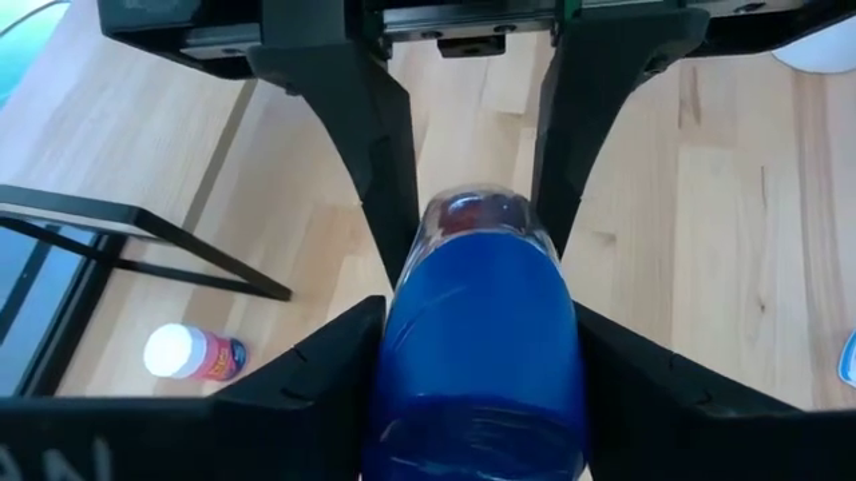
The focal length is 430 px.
If the camera's near clipping plane were pushed steadily outward, which of the blue-labelled bottle at pixel (476,418) or the white cap at pixel (174,353) would get clipped first?
the blue-labelled bottle

If the white cap at pixel (174,353) were knocked straight sideways toward the farther of the photo's left and right edges, which edge would it head for, right or left?
right

If the white cap at pixel (174,353) were turned to face the blue-labelled bottle at pixel (476,418), would it be facing to the left or right in the photo?
right

Were the two exactly the same model, which would appear tinier in this gripper's view, the white cap at pixel (174,353) or the blue-labelled bottle at pixel (476,418)?
the white cap

